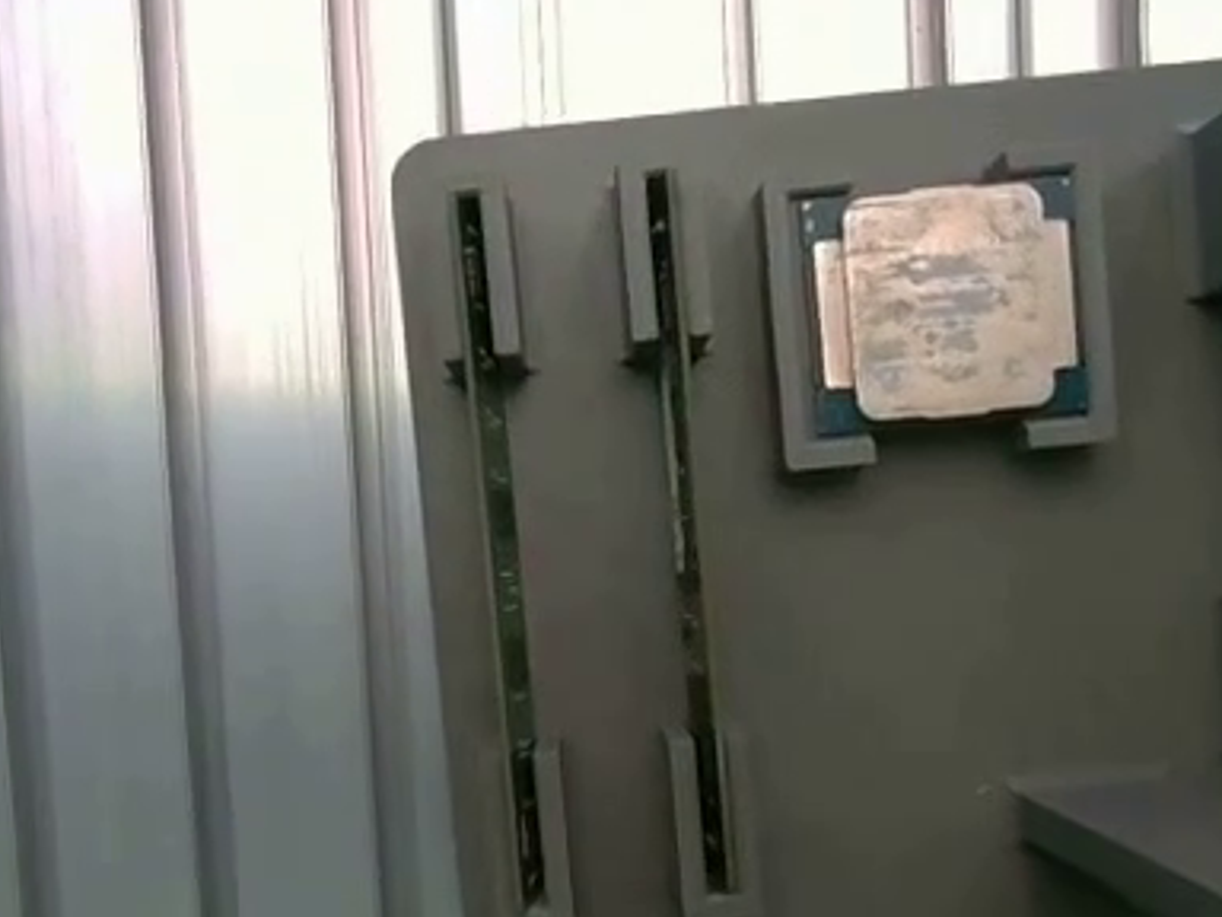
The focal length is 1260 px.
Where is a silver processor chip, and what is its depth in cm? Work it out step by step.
Position in the image: (943, 288)
Edge pixels: (820, 312), (1074, 292)
Size in pixels = √((1074 − 820)² + (312 − 292)²) = 255 px
Actual size ≈ 4.9 cm
Distance = focal length × actual size ÷ size in pixels = 1260 × 4.9 ÷ 255 = 24.2 cm
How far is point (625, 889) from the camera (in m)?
0.259
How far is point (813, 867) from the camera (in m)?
0.258
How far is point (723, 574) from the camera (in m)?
0.255
